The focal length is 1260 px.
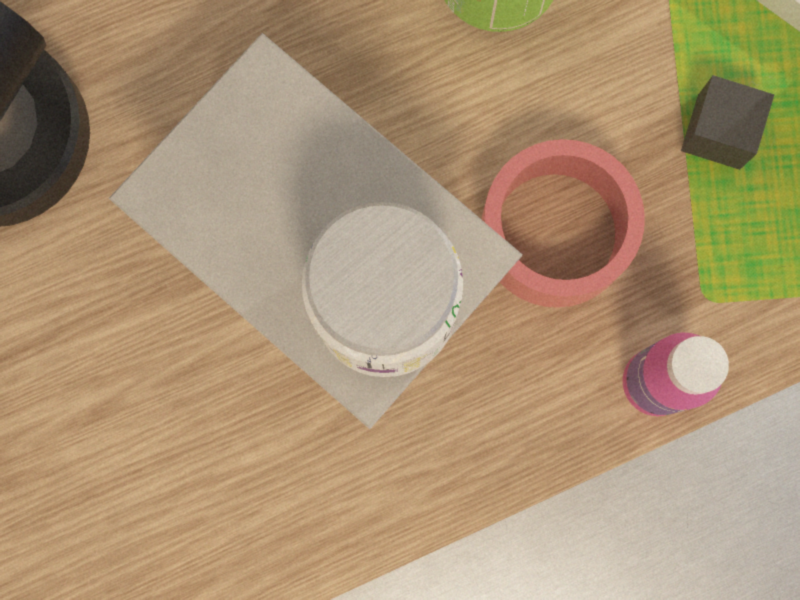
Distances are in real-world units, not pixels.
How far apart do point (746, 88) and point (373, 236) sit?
0.331 meters

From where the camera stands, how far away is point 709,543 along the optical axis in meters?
1.511

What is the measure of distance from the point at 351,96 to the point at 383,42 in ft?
0.137

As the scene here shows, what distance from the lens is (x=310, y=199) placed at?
25.53 inches

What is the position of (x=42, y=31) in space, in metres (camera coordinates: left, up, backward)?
(0.232, 0.175, -0.819)

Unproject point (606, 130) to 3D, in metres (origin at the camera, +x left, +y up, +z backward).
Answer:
(-0.132, 0.109, -0.807)

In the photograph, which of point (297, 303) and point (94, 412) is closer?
point (297, 303)

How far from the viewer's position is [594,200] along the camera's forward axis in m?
0.801

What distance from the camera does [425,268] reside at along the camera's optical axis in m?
0.545

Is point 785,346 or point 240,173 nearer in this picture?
point 240,173

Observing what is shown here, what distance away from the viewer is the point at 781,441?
1.528 meters

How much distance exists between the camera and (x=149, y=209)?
648 millimetres

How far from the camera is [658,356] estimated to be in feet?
2.281

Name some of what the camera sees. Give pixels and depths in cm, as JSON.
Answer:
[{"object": "jar", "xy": [383, 288], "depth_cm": 54.4}]

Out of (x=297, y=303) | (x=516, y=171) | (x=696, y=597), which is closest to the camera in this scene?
(x=297, y=303)

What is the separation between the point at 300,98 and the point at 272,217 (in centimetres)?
6.5

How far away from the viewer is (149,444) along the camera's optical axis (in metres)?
0.780

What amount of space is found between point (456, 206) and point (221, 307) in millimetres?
209
